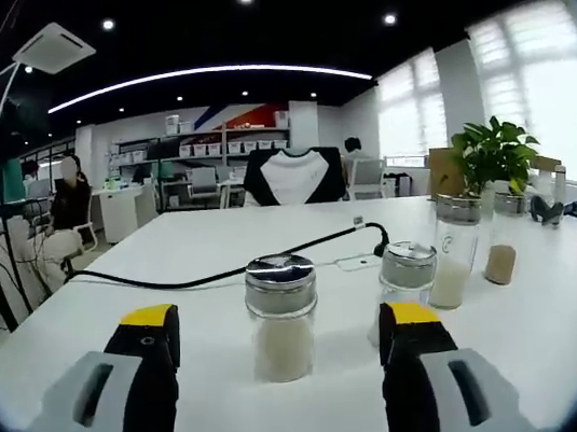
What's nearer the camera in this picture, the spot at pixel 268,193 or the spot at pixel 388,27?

the spot at pixel 268,193

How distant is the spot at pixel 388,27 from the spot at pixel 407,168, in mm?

2216 millimetres

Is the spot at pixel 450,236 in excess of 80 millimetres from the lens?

yep

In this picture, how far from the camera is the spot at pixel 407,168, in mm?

3194 millimetres

